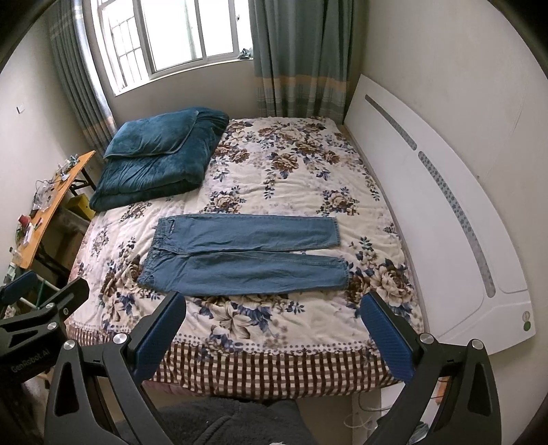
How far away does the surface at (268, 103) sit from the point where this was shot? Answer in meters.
~1.48 m.
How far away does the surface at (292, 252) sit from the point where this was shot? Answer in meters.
~0.84 m.
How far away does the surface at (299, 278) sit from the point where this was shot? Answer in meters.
~0.77 m.
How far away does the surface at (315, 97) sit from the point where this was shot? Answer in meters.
~1.45 m.
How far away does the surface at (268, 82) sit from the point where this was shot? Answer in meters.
~1.32 m.
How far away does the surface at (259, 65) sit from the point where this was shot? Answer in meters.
~1.22 m.
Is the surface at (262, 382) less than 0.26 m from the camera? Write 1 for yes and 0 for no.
0
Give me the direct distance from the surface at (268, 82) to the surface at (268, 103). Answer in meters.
~0.19 m.
